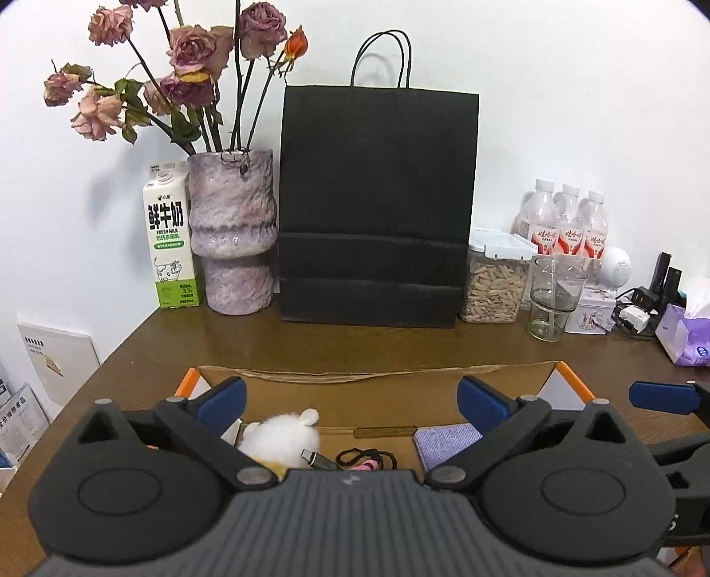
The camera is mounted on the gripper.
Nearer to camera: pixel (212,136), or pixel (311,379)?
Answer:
pixel (311,379)
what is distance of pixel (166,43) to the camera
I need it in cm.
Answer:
39.2 centimeters
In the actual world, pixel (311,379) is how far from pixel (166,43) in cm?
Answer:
61.8 centimeters
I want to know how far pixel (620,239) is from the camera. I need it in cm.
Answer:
51.0 centimeters
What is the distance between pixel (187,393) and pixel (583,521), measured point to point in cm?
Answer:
25.0 centimeters
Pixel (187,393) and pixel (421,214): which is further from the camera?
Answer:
pixel (421,214)
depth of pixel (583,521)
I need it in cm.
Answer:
3.7 centimeters
